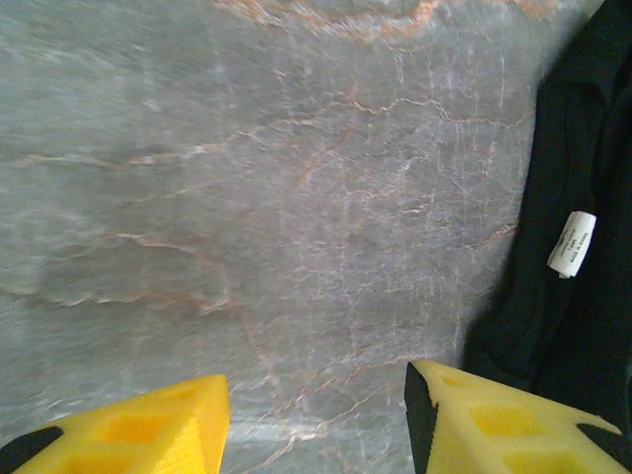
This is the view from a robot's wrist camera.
1. If the image were rotated 180 degrees, which side would the black cloth at (554, 340) be on, right or left?
left
2. Of the two upright gridlines in a rule-of-thirds overlay, which one, right or left, is more distant from the black cloth at (554, 340)?
left
